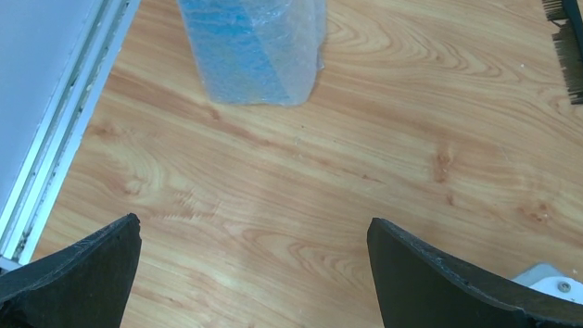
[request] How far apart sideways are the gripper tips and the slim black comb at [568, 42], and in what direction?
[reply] Right 28.0 cm
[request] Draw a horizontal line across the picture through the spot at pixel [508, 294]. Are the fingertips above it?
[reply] Yes
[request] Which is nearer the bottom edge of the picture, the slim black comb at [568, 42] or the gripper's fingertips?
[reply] The gripper's fingertips
